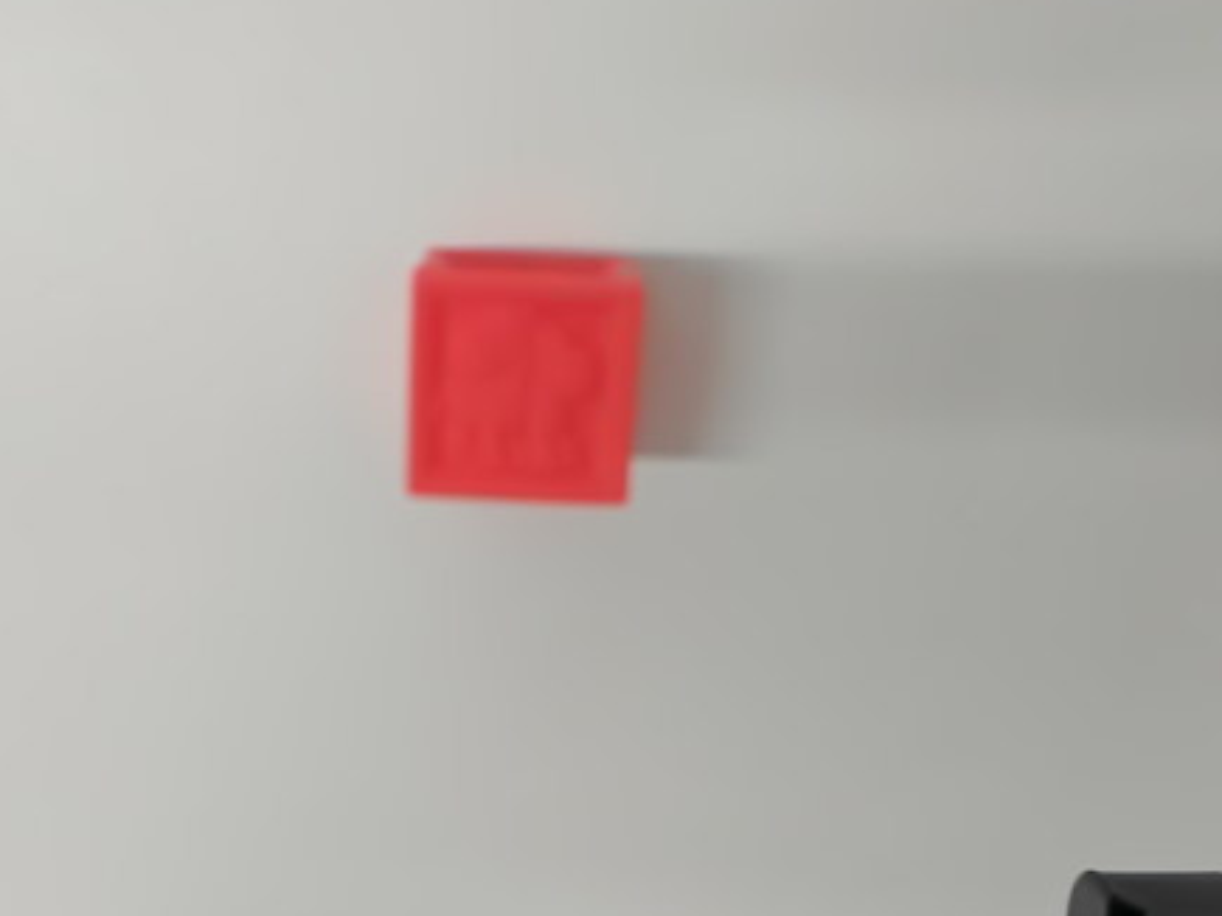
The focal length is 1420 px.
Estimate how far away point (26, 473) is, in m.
0.39
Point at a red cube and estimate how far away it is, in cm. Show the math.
Position in the image: (521, 332)
Opposite edges: (413, 369), (635, 383)
Size in the image = sqrt((635 - 413)**2 + (383 - 369)**2) = 222 px
Physical size ~ 5.2 cm
Depth = focal length * physical size / size in the image = 1420 * 5.2 / 222 = 33.3 cm
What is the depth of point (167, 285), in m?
0.38
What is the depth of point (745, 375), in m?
0.38
